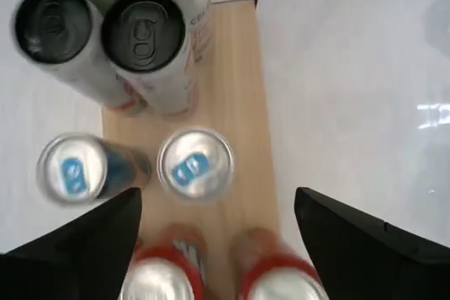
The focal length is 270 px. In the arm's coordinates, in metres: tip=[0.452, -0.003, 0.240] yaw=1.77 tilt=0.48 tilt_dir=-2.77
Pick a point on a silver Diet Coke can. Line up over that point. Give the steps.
Silver Diet Coke can: pixel (146, 38)
Going straight down, the gripper lands at: (216, 194)
Offset right in the picture ~ -0.040 m
Offset up in the picture ~ 0.093 m
Picture right, in the arm's axes = (cos(yaw), sin(yaw)) = (cos(1.77), sin(1.77)) = (-0.198, 0.980)
Picture up, in the arm's axes = (-sin(yaw), cos(yaw)) = (-0.980, -0.198)
Move = offset right * picture right + offset up * picture up = -0.040 * (-0.198, 0.980) + 0.093 * (-0.980, -0.198) = (-0.083, -0.058) m
Target = tip + move = (0.452, -0.003) + (-0.083, -0.058) = (0.369, -0.061) m
Distance to move = sqrt((-0.083)**2 + (-0.058)**2) = 0.101 m
Lined up to begin with (within 0.02 m)? 0.101 >= 0.02, so no
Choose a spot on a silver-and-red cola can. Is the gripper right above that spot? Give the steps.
Silver-and-red cola can: pixel (56, 23)
Going straight down, the gripper lands at: (216, 194)
Offset right in the picture ~ -0.097 m
Offset up in the picture ~ 0.105 m
Picture right, in the arm's axes = (cos(yaw), sin(yaw)) = (cos(1.77), sin(1.77)) = (-0.198, 0.980)
Picture up, in the arm's axes = (-sin(yaw), cos(yaw)) = (-0.980, -0.198)
Move = offset right * picture right + offset up * picture up = -0.097 * (-0.198, 0.980) + 0.105 * (-0.980, -0.198) = (-0.084, -0.116) m
Target = tip + move = (0.452, -0.003) + (-0.084, -0.116) = (0.368, -0.119) m
Distance to move = sqrt((-0.084)**2 + (-0.116)**2) = 0.143 m
Lined up (within 0.02 m)? 0.143 >= 0.02, so no
